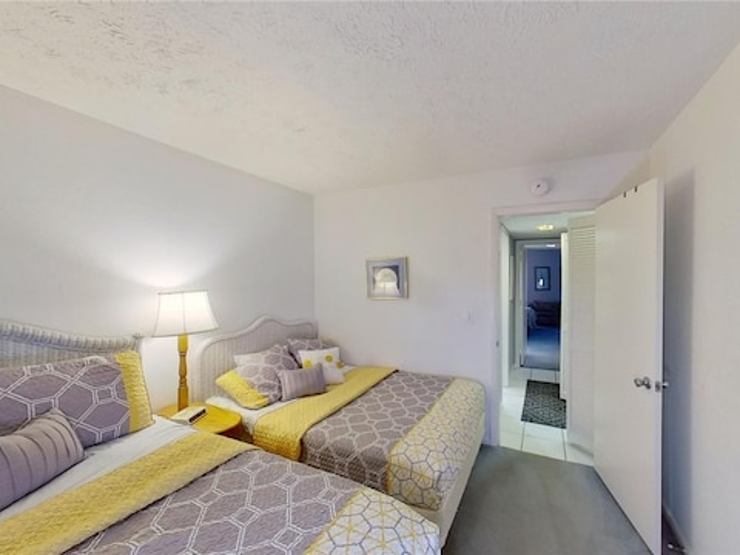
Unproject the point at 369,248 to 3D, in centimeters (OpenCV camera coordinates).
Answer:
(2, -29, 324)

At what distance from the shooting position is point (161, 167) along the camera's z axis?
7.38 ft

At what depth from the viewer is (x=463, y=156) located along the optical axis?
2350 millimetres

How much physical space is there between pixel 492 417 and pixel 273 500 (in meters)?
2.04

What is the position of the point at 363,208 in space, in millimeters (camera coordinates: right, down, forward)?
(-42, -688, 3247)

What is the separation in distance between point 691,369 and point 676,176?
1.04 metres

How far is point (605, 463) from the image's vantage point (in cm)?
207

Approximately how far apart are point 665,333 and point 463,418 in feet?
4.38

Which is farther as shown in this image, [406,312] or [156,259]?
[406,312]

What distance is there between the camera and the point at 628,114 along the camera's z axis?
1692 mm

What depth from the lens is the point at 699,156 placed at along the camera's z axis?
4.67 ft

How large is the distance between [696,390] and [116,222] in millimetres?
3273

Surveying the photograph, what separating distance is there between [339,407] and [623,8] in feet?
7.72

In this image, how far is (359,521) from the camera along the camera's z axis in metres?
1.09

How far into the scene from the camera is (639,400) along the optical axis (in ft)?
5.51

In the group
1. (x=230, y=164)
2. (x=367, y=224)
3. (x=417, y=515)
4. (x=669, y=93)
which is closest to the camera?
(x=417, y=515)

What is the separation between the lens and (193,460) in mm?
1444

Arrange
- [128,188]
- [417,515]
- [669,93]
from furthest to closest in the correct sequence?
[128,188] → [669,93] → [417,515]

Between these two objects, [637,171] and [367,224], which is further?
[367,224]

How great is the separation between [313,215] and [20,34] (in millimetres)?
2343

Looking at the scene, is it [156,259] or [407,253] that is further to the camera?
[407,253]

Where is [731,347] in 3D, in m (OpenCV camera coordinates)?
(1.46, 0.28, 1.18)

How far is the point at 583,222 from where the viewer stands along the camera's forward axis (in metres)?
2.68
